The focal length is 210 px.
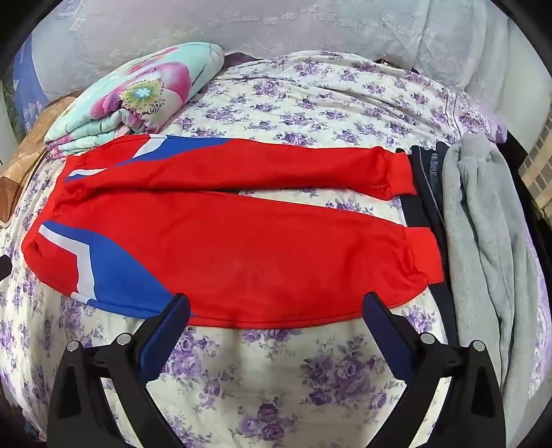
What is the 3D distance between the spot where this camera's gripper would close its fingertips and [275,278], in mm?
77

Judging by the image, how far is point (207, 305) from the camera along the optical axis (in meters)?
0.18

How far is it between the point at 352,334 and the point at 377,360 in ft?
0.13

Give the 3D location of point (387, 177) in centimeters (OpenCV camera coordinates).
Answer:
(16.1, -8.4, 27.4)

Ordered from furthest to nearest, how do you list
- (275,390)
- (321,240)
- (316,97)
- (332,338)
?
(316,97) > (321,240) > (332,338) > (275,390)

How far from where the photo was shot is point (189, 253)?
0.706 ft

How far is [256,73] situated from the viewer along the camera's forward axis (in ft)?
1.58

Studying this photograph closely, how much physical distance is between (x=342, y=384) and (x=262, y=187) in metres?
0.24

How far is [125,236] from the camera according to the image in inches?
8.36

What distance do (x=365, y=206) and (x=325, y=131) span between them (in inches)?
7.25

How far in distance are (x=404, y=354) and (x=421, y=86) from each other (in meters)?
0.70

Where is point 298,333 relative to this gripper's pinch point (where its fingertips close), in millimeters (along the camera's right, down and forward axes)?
(19, 55, 53)

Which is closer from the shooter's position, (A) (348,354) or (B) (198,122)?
(A) (348,354)

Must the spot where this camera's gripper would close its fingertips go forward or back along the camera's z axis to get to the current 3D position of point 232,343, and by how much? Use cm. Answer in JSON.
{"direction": "forward", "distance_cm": 4.5}

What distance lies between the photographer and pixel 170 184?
24.2cm

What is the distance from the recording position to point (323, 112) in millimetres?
414

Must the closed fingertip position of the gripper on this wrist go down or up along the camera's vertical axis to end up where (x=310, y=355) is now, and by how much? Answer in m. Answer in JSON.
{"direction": "down", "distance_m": 0.073}

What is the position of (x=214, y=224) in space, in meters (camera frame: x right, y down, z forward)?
(-0.071, -0.012, 0.235)

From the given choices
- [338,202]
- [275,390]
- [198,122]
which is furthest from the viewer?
[198,122]

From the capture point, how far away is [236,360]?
16.5 centimetres

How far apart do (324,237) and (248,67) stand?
0.59 m

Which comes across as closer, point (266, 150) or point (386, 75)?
point (266, 150)

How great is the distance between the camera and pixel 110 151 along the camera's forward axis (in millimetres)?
278

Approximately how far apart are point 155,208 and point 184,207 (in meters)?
0.04

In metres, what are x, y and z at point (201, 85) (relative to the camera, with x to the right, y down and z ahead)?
(-0.193, -0.384, 0.423)

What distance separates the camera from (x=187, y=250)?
21.7 cm

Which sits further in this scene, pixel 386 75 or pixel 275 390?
pixel 386 75
